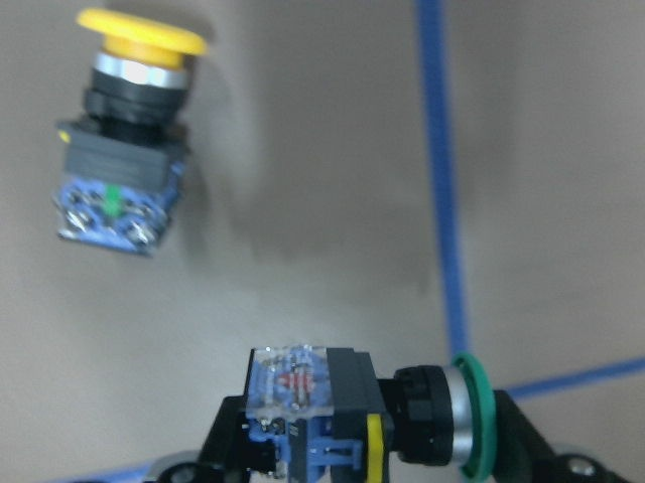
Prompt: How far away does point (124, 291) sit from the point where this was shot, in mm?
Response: approximately 202 millimeters

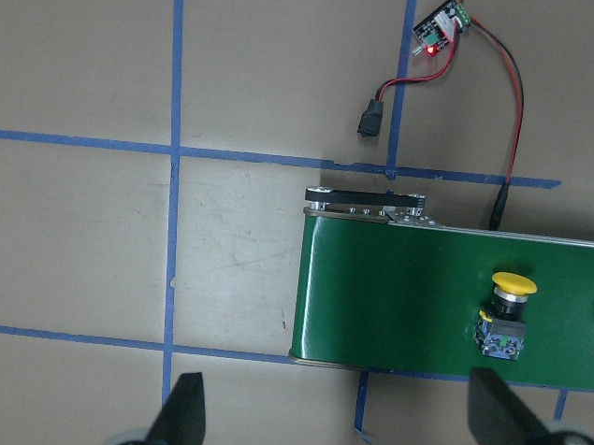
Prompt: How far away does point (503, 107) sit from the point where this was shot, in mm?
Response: approximately 459 millimeters

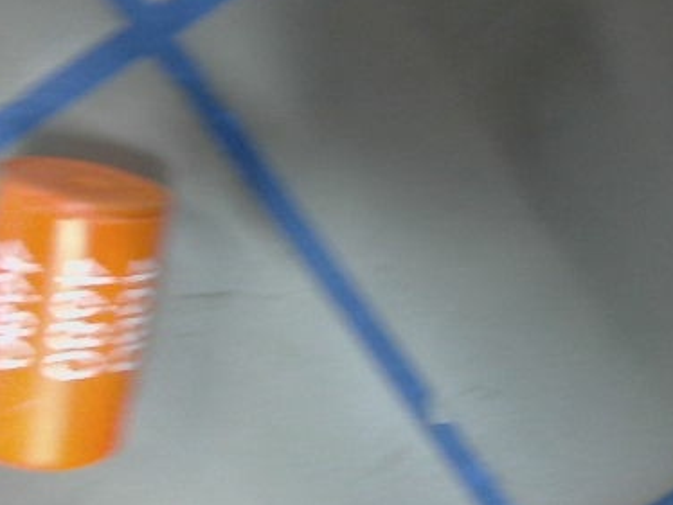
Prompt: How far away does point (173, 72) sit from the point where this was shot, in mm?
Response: approximately 256 millimeters

